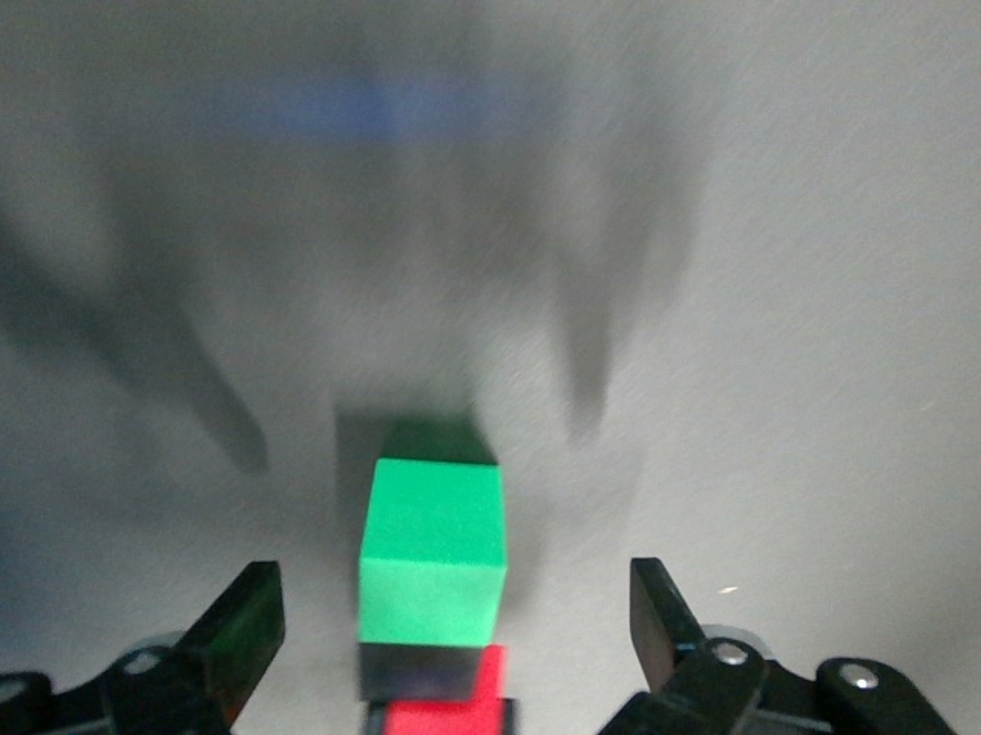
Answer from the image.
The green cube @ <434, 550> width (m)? 0.034 meters
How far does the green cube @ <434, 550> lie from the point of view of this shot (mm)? 139 millimeters
